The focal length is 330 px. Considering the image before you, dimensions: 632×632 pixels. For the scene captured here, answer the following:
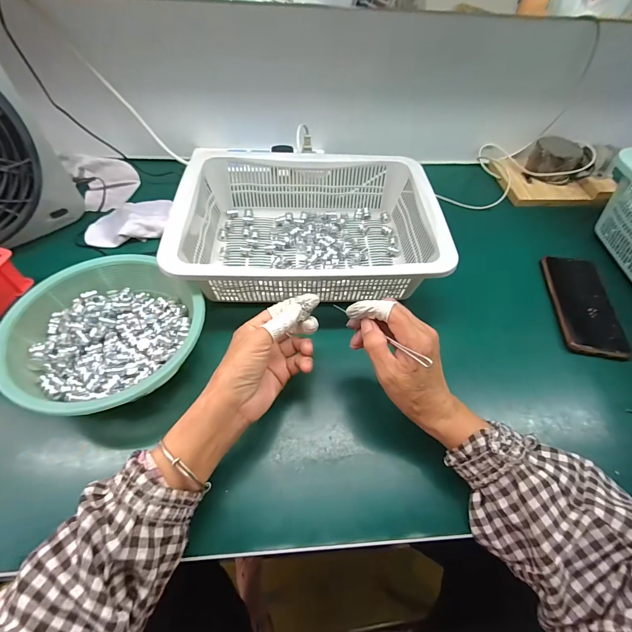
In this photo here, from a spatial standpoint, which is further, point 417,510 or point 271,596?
point 271,596

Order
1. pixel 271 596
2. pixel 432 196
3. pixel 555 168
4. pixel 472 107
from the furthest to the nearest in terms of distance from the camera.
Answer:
pixel 271 596
pixel 472 107
pixel 555 168
pixel 432 196

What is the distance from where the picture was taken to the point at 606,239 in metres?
0.51

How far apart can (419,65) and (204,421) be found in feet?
2.51

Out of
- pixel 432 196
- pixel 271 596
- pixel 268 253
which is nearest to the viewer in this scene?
pixel 432 196

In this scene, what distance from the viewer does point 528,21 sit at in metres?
0.54

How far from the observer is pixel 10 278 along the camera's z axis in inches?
16.21

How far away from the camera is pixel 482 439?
0.891 feet

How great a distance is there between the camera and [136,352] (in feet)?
1.22

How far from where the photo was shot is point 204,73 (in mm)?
628

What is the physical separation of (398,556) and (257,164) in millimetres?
1109

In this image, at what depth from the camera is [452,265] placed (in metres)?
0.37

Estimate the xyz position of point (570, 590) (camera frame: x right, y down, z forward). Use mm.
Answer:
(195, 210, 242)

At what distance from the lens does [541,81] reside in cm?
57.0

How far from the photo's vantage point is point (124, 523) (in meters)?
0.23

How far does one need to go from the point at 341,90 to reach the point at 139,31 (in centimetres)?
38.0

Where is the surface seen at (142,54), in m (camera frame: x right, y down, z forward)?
(-0.287, -0.435, 0.563)

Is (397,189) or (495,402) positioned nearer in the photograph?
(495,402)

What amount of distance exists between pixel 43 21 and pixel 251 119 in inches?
13.48

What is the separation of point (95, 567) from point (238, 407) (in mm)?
131

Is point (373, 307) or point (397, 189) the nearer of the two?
point (373, 307)

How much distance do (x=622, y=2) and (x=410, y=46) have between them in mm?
1094

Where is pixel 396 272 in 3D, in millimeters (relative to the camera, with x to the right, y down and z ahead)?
(100, -52, 400)
